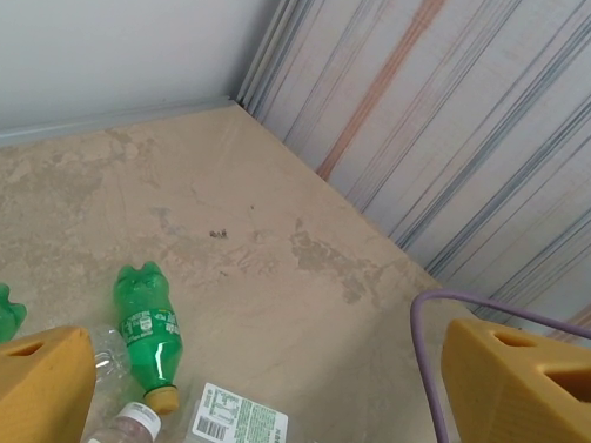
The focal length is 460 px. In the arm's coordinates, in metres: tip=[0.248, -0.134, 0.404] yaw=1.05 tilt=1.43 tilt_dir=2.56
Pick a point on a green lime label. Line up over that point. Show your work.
Green lime label: at (159, 321)
Spot straight below the gripper: below the picture
Gap right in the picture ≈ 0.021 m
Gap up in the picture ≈ 0.239 m
Picture right, in the arm's axes = (cos(yaw), sin(yaw)) = (cos(1.05), sin(1.05)) = (0.498, 0.867)
Picture up, in the arm's axes = (-sin(yaw), cos(yaw)) = (-0.867, 0.498)
Move = gap right × picture right + gap up × picture up = 0.021 × (0.498, 0.867) + 0.239 × (-0.867, 0.498) = (-0.197, 0.137) m
New position = tip + move = (0.248, -0.134) + (-0.197, 0.137) = (0.051, 0.003) m
Length of the move = √((-0.197)² + 0.137²) = 0.240 m
Lined up before moving (within 0.02 m)? 0.240 ≥ 0.02, so no
